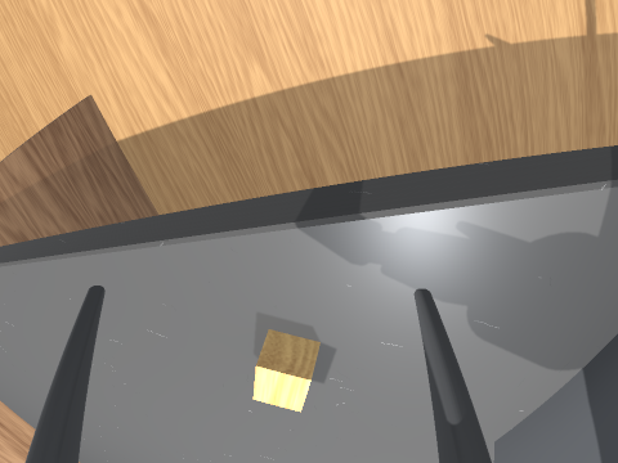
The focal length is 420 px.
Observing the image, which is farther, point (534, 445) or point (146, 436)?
point (146, 436)

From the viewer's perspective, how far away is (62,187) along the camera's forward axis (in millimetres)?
850

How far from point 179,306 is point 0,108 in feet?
4.15

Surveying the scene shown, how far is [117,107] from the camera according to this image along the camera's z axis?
38.00 inches

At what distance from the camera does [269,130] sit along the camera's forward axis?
0.94 m

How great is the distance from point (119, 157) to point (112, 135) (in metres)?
0.06

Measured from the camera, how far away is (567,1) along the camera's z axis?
2.017 ft

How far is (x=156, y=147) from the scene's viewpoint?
1025 mm

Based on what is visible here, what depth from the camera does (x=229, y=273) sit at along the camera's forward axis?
209 millimetres

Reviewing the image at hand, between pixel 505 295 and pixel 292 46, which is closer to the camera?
pixel 505 295

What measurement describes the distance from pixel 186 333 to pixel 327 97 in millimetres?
706

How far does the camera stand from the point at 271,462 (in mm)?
390

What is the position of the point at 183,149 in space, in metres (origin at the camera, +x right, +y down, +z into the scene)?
(-0.315, -0.208, 1.015)

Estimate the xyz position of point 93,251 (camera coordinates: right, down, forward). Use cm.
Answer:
(-12.8, 1.2, 22.6)

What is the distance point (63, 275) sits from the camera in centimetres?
25.0

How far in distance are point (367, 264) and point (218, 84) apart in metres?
0.81

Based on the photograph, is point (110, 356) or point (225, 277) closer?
point (225, 277)
